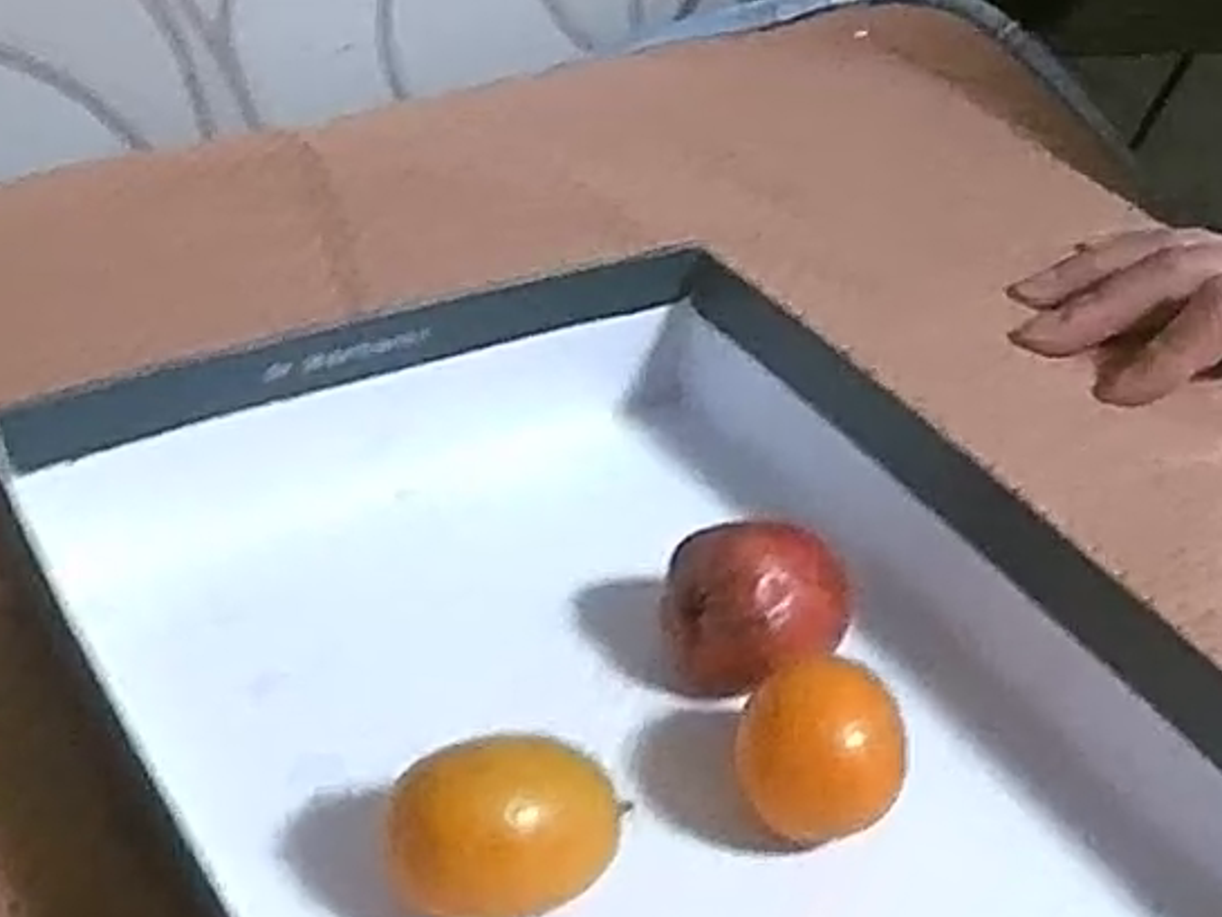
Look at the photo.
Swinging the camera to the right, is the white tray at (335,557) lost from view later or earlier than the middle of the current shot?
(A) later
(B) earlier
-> B
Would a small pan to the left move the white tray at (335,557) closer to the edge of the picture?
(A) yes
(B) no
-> B
